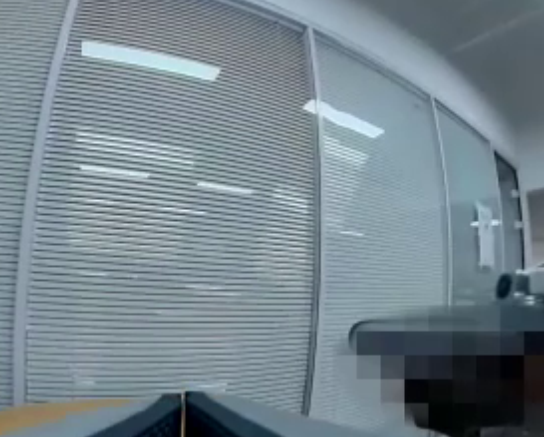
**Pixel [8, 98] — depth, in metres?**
0.721

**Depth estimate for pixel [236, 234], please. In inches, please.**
43.2

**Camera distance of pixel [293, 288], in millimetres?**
1204

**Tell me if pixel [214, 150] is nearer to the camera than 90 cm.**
No.

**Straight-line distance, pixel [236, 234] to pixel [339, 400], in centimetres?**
90.3

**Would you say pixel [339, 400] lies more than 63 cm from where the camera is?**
Yes.

